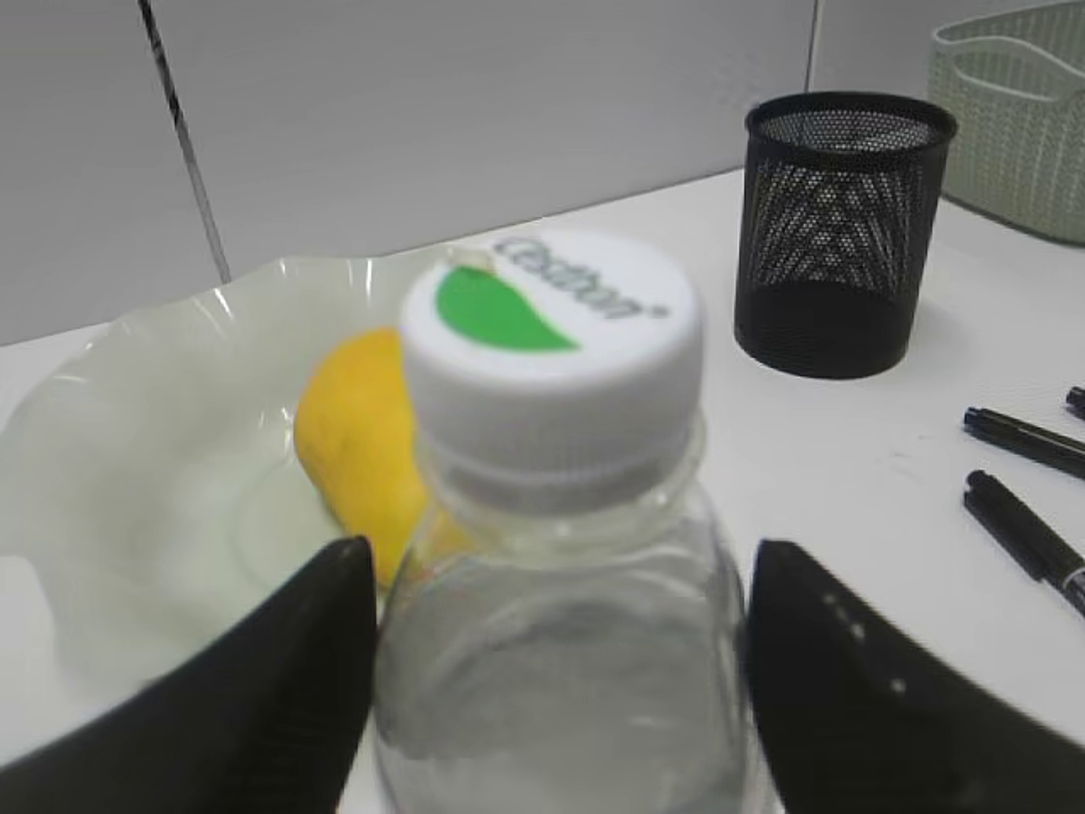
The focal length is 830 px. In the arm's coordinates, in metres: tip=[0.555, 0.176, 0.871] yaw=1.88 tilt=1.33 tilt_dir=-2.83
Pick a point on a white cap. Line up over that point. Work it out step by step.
White cap: at (551, 340)
Spot straight below the gripper: (561, 623)
Offset right in the image ≈ 0.000 m
Offset up in the image ≈ -0.011 m, after correcting for the viewing angle (in raw pixels, the point is above the landing spot)
Image right, in the arm's axes = (cos(yaw), sin(yaw)) = (cos(1.88), sin(1.88)) = (-0.304, 0.953)
Image up, in the arm's axes = (-sin(yaw), cos(yaw)) = (-0.953, -0.304)
Move = offset right · image right + offset up · image up = 0.000 · (-0.304, 0.953) + (-0.011) · (-0.953, -0.304) = (0.010, 0.003) m
Goal = tip + move = (0.555, 0.176) + (0.010, 0.003) = (0.565, 0.179) m
Distance to move = √(0.010² + 0.003²) = 0.010 m
Lined up already (within 0.02 m)? 0.010 < 0.02, so yes
